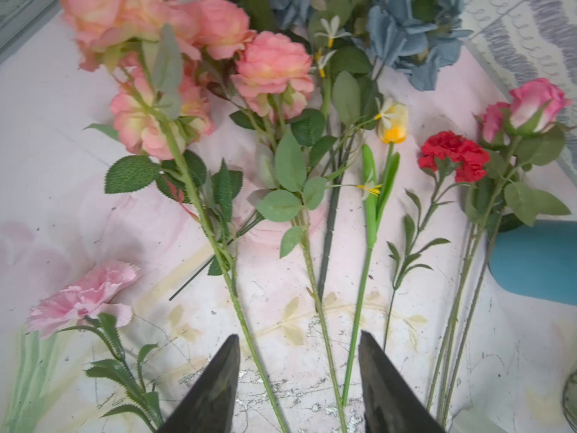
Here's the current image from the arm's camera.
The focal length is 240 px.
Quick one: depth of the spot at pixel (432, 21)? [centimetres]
~24.2 cm
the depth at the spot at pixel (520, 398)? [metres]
~0.349 m
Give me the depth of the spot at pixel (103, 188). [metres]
~0.226 m
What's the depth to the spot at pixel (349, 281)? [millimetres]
~285 mm
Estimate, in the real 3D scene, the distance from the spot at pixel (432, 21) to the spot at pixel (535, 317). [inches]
~16.7 in
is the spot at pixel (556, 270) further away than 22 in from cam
no
